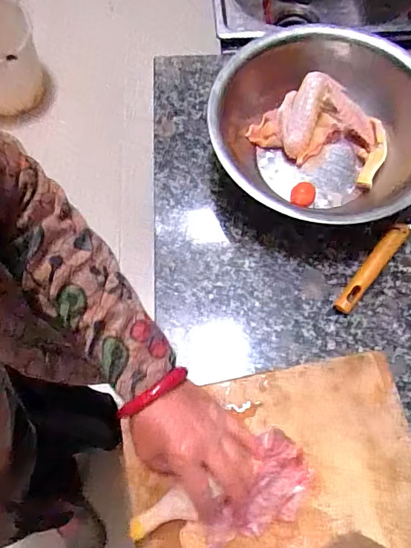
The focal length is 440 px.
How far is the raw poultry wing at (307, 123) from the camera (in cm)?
57.4
